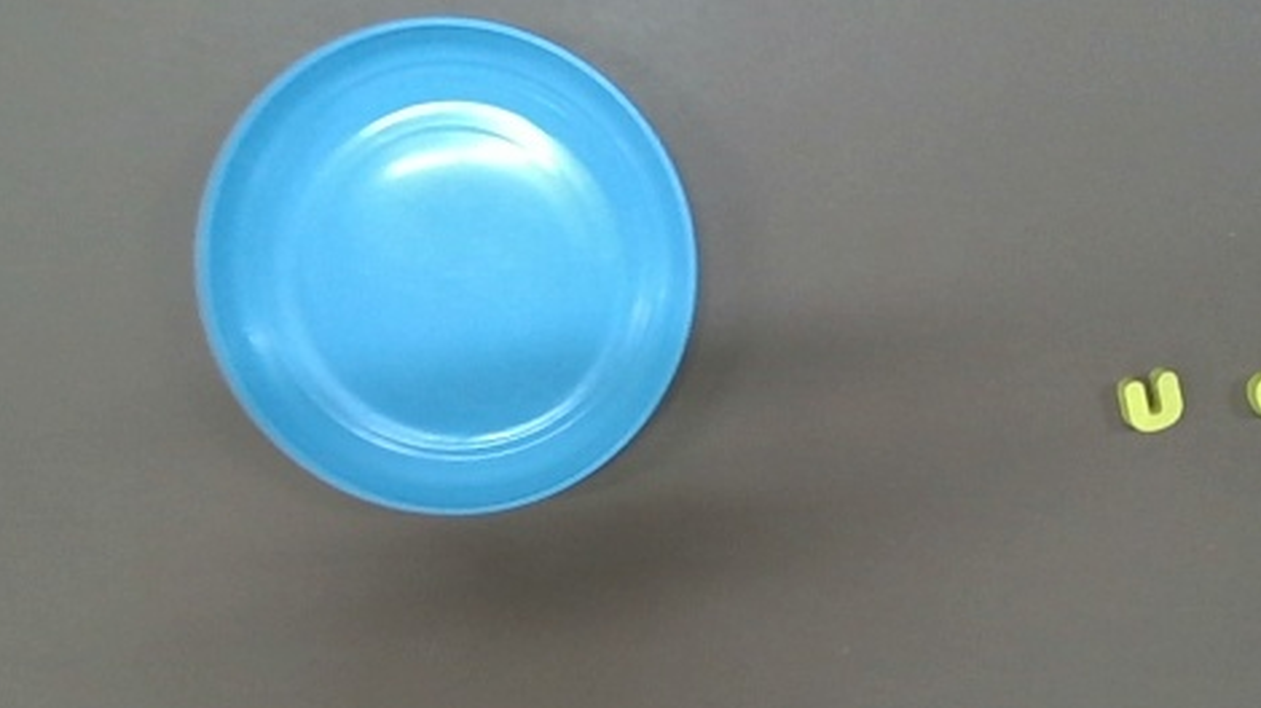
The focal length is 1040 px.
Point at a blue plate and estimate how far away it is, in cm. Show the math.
Pixel: (446, 229)
Endpoints: (199, 266), (696, 266)
Size in pixels = 696 - 199 = 497 px
Physical size ≈ 19.8 cm
Depth = focal length × physical size / size in pixels = 1040 × 19.8 / 497 = 41.4 cm
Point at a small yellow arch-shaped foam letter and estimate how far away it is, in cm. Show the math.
Pixel: (1149, 400)
Endpoints: (1119, 407), (1183, 395)
Size in pixels = √((1183 - 1119)² + (407 - 395)²) = 65 px
Physical size ≈ 2.7 cm
Depth = focal length × physical size / size in pixels = 1040 × 2.7 / 65 = 43.2 cm
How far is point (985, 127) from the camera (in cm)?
42.5
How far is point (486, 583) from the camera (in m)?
0.46
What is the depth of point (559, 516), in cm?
45.7
